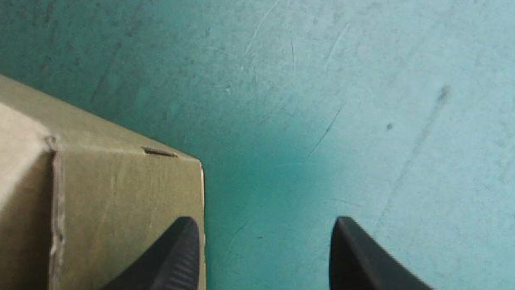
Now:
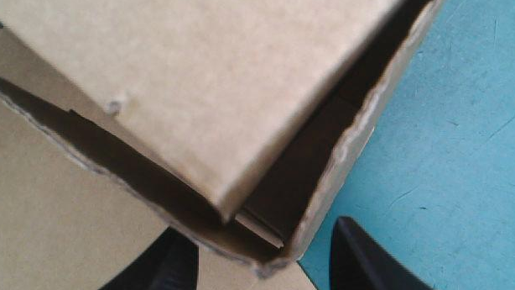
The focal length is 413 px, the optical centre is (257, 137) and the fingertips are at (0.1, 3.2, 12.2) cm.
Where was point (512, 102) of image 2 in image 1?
[321, 121]
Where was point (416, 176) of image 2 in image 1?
[247, 209]
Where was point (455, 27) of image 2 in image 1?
[256, 55]
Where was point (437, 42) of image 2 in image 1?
[241, 74]
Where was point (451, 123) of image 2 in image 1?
[270, 153]
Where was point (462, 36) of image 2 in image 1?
[264, 64]
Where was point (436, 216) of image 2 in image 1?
[273, 242]
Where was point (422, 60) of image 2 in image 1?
[230, 94]
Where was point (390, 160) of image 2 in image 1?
[221, 199]
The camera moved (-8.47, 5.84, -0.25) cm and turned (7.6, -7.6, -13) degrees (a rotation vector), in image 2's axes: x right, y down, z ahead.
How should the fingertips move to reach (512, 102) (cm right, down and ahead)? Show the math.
In image 1: (321, 121)
Lens distortion: small
Corrected for the turn = (321, 121) rotated by (-7.6, 7.6, 13) degrees = (375, 198)
Disparity in x = 375 - 512 = -137 px
Pixels from centre = 375 - 257 = 118 px
Depth = (focal length × move right - pixels from centre × move ahead) / disparity = (413 × (-8.47) - 118 × (-0.25)) / (-137) = (-3498.11 - (-29.5)) / (-137) = -3468.61 / (-137) = 25.3 cm
Right of the camera ≈ 15.4 cm
Down from the camera ≈ -2.1 cm
Offset = (right, down, depth) - fingertips = (15.4, -2.1, 25.3) - (0.1, 3.2, 12.2) = (15.3, -5.3, 13.1) cm
If I closed now, would that point be between the fingertips? no
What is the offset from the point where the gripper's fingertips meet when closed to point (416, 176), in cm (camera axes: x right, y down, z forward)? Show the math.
In image 1: (247, 209)
Lens distortion: small
Corrected for the turn = (247, 209) rotated by (-7.6, 7.6, 13) degrees = (279, 269)
Disparity in x = 279 - 416 = -137 px
Pixels from centre = 279 - 257 = 22 px
Depth = (focal length × move right - pixels from centre × move ahead) / disparity = (413 × (-8.47) - 22 × (-0.25)) / (-137) = (-3498.11 - (-5.5)) / (-137) = -3492.61 / (-137) = 25.5 cm
Right of the camera = (x - centre x) × depth / focal length = (416 - 257) × 25.5 / 413 = 9.8 cm
Down from the camera = (y - centre y) × depth / focal length = (176 - 137) × 25.5 / 413 = 2.4 cm
Offset = (right, down, depth) - fingertips = (9.8, 2.4, 25.5) - (0.1, 3.2, 12.2) = (9.7, -0.8, 13.3) cm
If I closed now, would that point be between the fingertips? no
